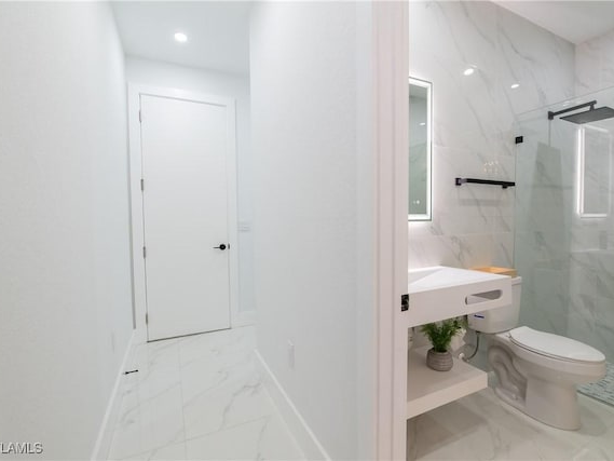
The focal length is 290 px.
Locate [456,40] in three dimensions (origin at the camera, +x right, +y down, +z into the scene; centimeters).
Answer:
(96, -121, 183)

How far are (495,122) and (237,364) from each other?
258cm

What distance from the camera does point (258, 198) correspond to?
192 centimetres

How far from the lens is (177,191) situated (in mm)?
2706

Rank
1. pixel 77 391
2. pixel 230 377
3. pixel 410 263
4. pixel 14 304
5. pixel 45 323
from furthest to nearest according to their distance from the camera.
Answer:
1. pixel 230 377
2. pixel 410 263
3. pixel 77 391
4. pixel 45 323
5. pixel 14 304

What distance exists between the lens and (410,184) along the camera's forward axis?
179cm

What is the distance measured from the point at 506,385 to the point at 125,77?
372 cm

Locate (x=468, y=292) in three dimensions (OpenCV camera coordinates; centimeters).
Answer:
(73, 27, 128)

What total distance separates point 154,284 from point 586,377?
3066mm

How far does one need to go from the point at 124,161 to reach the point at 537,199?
331 cm

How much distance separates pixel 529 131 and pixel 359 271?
2099 mm

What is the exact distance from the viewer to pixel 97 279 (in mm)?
1434

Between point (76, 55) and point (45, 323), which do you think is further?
point (76, 55)

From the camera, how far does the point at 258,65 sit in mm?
1836

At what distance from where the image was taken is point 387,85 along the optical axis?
2.87ft

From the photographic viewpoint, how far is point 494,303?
1.39 m

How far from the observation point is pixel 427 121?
1.76 metres

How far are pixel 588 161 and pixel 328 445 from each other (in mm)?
2652

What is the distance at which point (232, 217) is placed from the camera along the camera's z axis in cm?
291

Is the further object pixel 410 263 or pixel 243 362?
pixel 243 362

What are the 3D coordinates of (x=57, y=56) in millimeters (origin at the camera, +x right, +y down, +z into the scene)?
(-875, -611, 1043)

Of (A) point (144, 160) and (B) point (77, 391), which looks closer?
(B) point (77, 391)

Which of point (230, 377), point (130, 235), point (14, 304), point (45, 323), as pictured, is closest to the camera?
point (14, 304)
